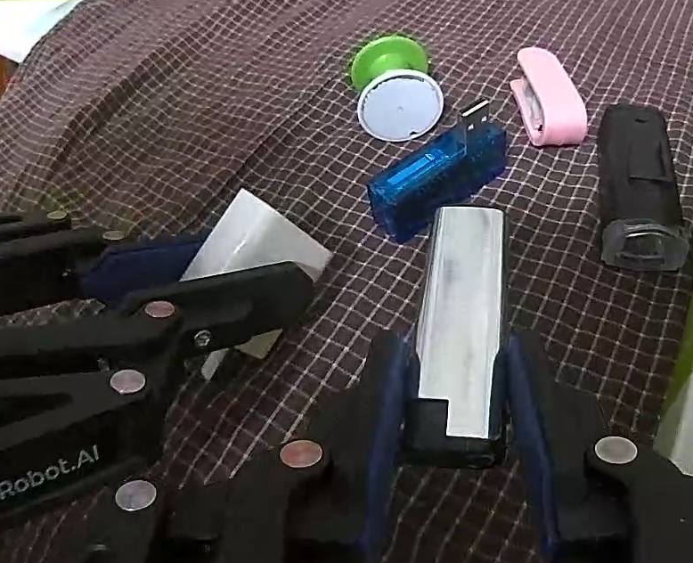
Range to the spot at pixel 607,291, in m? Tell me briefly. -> Around 0.159 m.
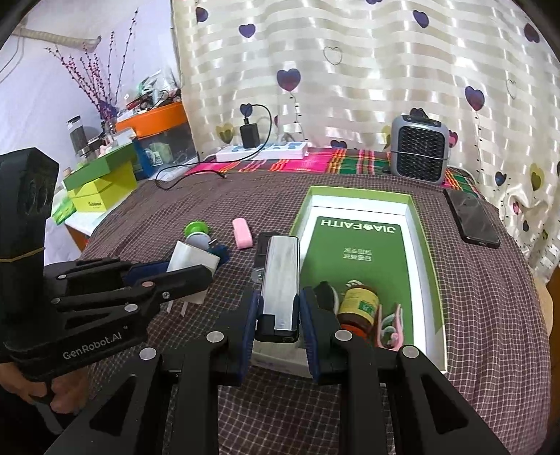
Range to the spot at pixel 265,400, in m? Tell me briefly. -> Around 0.130 m.
